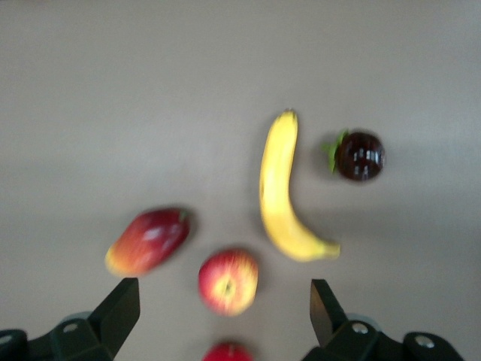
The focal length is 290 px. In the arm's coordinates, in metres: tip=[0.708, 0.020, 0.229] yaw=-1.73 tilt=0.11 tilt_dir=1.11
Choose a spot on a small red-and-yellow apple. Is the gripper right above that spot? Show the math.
Small red-and-yellow apple: pixel (228, 280)
Going straight down, the gripper lands at: (253, 220)
Offset right in the picture ≈ -0.026 m
Offset up in the picture ≈ -0.060 m
Picture right, in the arm's axes = (cos(yaw), sin(yaw)) = (cos(-1.73), sin(-1.73)) = (-0.159, -0.987)
Picture up, in the arm's axes = (-sin(yaw), cos(yaw)) = (0.987, -0.159)
Move = offset right × picture right + offset up × picture up = -0.026 × (-0.159, -0.987) + (-0.060) × (0.987, -0.159) = (-0.055, 0.035) m
New position = tip + move = (0.708, 0.020) + (-0.055, 0.035) = (0.653, 0.055) m
Length of the move = √((-0.055)² + 0.035²) = 0.065 m
Lined up (within 0.02 m)? 0.065 ≥ 0.02, so no
